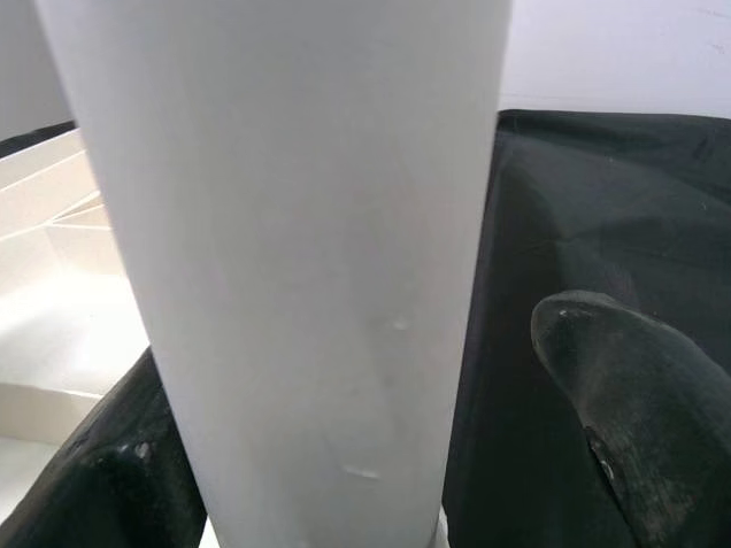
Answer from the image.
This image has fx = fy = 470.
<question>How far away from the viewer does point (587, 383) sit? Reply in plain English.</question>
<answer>It's about 0.08m away.</answer>
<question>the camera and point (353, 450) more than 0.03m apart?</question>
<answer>yes</answer>
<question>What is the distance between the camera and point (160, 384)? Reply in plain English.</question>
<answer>The camera is 0.06m from point (160, 384).</answer>
